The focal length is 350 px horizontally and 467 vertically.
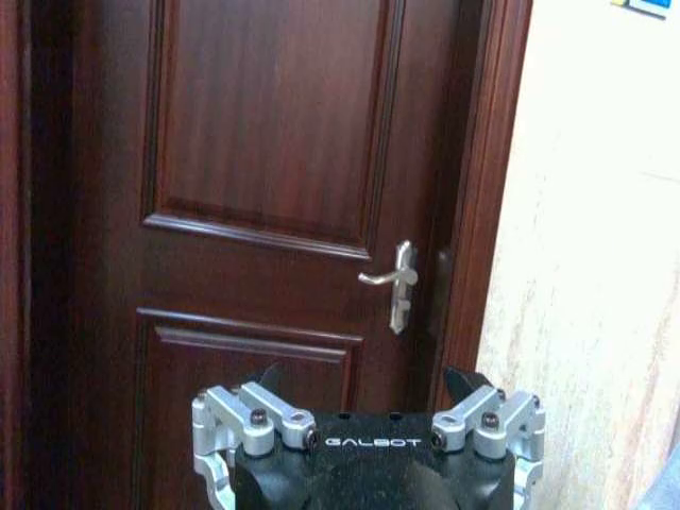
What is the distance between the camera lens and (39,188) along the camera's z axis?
1.756 ft

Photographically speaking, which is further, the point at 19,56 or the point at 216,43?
the point at 216,43

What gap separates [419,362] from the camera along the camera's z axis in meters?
0.704

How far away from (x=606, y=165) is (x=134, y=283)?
903 millimetres

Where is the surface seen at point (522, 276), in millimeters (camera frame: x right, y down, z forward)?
(331, 22, 646)

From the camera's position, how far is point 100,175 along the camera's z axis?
0.615 m

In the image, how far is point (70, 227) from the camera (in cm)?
60.6

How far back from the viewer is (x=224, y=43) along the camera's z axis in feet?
2.039

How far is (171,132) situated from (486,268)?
0.595m

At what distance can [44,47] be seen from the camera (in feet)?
1.714

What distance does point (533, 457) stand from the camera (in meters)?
0.141

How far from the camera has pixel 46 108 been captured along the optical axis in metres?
0.537

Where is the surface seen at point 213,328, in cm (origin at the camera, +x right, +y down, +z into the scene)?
(-26.0, 10.0, 67.3)

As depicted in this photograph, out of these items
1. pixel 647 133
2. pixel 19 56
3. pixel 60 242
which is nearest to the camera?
pixel 19 56

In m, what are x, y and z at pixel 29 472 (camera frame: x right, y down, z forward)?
(-0.529, 0.264, 0.573)

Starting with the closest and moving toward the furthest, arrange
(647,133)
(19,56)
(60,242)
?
1. (19,56)
2. (60,242)
3. (647,133)

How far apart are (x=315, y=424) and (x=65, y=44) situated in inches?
27.43

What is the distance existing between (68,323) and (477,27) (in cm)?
84.0

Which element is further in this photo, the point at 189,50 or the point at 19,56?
the point at 189,50

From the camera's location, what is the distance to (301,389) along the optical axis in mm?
711

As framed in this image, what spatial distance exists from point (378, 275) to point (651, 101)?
0.565m

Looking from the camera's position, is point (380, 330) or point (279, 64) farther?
point (380, 330)

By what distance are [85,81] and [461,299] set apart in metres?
0.717
